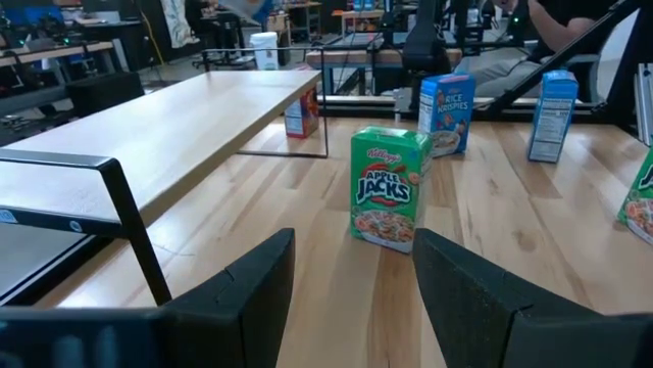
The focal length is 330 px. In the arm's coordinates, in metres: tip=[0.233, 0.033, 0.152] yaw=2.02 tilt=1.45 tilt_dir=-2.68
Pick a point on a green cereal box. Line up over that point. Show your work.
Green cereal box: at (391, 151)
Going straight down, the gripper lands: below the picture
Error right in the picture ≈ 0.044 m
Error up in the picture ≈ 0.199 m
Picture right, in the arm's axes = (cos(yaw), sin(yaw)) = (cos(2.02), sin(2.02)) = (-0.434, 0.901)
Picture up, in the arm's axes = (-sin(yaw), cos(yaw)) = (-0.901, -0.434)
Move = error right · picture right + error up · picture up = 0.044 · (-0.434, 0.901) + 0.199 · (-0.901, -0.434) = (-0.198, -0.047) m
Target = tip + move = (0.233, 0.033) + (-0.198, -0.047) = (0.035, -0.014) m
Distance to move = √((-0.198)² + (-0.047)²) = 0.204 m
Lined up before moving (within 0.02 m)? 0.204 ≥ 0.02, so no
